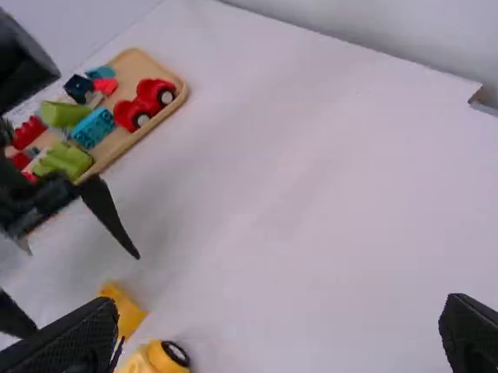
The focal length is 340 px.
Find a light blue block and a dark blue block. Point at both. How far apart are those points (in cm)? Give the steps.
Light blue block: at (92, 128), depth: about 49.7 cm
Dark blue block: at (79, 87), depth: about 54.1 cm
Offset across the image: about 8.7 cm
Depth offset = 54.1 - 49.7 = 4.4 cm
Straight-line distance = sqrt(offset across the image^2 + depth offset^2) = sqrt(8.7^2 + 4.4^2) = 9.7 cm
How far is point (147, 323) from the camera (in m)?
0.312
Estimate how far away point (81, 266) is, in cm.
38.4
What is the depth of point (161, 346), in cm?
26.0
